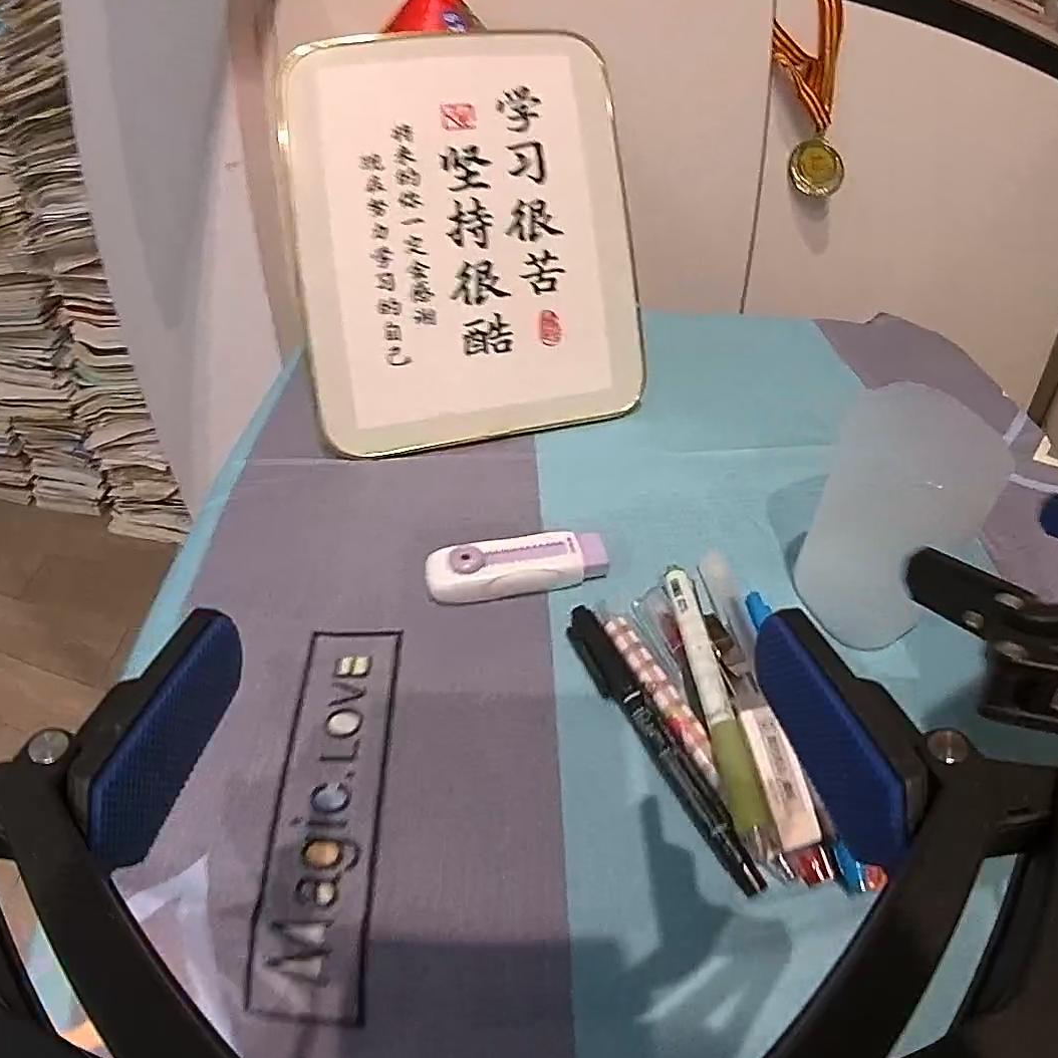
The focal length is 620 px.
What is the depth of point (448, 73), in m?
0.302
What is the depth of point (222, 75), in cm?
48.3
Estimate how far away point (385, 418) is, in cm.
33.0
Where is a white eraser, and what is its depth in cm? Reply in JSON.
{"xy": [518, 566], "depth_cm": 25.6}
